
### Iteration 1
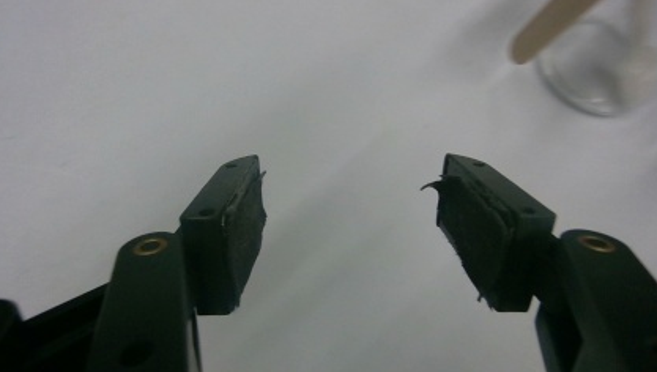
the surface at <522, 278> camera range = 0.08 m.
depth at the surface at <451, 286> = 0.17 m.
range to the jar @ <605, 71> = 0.22 m.
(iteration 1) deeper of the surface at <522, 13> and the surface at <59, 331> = The surface at <522, 13>.

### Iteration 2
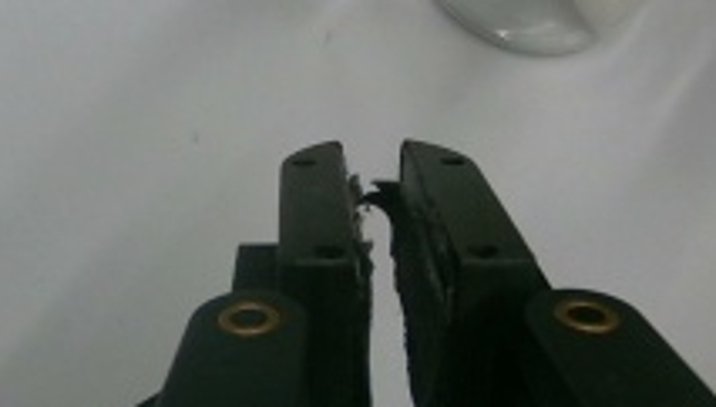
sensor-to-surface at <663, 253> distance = 0.22 m.
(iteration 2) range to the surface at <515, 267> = 0.08 m.
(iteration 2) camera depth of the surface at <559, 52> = 0.23 m.
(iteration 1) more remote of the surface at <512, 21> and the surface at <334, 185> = The surface at <512, 21>.
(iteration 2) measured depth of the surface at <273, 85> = 0.21 m.
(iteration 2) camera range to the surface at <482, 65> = 0.23 m.
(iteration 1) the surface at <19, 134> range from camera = 0.17 m.
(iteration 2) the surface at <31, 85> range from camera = 0.19 m.
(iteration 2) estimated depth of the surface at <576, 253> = 0.21 m.
